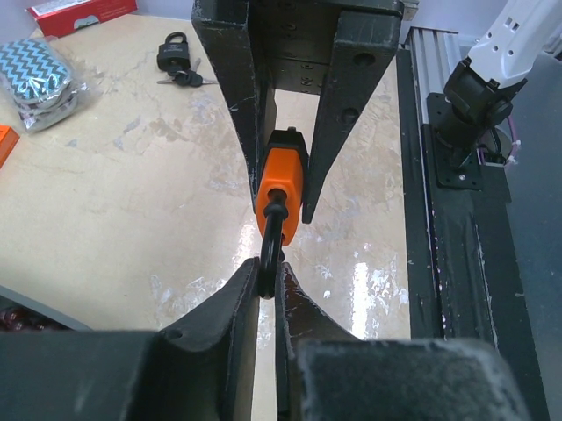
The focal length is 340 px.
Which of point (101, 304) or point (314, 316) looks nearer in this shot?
point (314, 316)

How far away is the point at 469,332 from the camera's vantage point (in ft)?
1.390

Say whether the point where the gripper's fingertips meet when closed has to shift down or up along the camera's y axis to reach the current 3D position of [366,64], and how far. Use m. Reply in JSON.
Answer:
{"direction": "up", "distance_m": 0.080}

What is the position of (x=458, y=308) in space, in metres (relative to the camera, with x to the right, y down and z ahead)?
(0.222, 0.123, 0.438)

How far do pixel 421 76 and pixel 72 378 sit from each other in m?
0.728

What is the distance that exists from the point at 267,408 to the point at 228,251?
194mm

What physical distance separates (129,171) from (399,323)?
17.20 inches

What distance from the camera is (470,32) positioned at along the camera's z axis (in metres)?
0.704

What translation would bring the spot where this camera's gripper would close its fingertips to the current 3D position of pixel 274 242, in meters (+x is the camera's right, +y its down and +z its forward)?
(0.003, -0.013, -0.010)

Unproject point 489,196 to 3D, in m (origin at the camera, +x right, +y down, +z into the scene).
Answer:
(0.310, -0.026, 0.518)

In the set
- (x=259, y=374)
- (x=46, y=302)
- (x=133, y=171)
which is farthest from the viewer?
(x=133, y=171)

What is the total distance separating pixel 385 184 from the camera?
1.733 feet

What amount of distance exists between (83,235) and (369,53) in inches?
18.29

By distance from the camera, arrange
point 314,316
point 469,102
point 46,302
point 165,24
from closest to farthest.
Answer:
1. point 314,316
2. point 46,302
3. point 469,102
4. point 165,24

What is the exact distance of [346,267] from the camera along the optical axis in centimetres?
46.1

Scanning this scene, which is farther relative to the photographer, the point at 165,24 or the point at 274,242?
the point at 165,24

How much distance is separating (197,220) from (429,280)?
1.080ft

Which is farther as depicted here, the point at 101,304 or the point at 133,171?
the point at 133,171

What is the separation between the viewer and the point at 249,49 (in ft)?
0.433

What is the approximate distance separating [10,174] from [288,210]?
1.762 feet

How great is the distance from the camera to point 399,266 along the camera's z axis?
1.528 ft

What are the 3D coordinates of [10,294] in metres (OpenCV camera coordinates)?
(-0.292, 0.086, 0.359)

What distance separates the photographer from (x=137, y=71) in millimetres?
614

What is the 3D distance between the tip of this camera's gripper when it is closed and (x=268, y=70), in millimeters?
102

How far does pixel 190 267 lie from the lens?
0.448 meters

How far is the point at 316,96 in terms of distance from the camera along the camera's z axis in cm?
60.8

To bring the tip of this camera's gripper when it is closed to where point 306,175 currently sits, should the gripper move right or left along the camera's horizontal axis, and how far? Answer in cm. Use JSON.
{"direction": "right", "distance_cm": 1.9}
